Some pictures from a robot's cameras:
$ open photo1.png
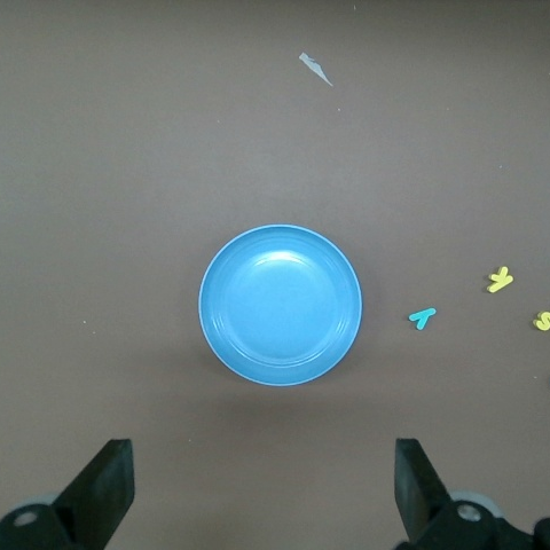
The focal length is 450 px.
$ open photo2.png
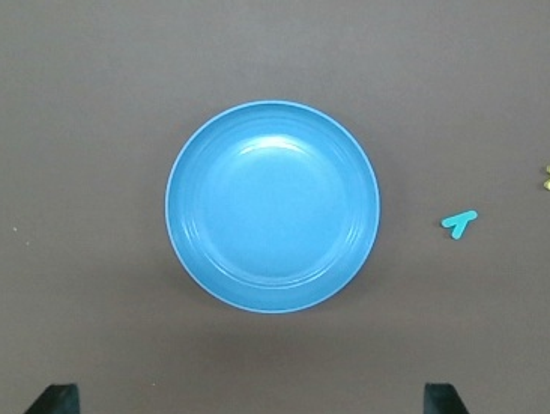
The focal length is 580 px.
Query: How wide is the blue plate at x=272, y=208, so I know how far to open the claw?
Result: I'd estimate 7.8 in.
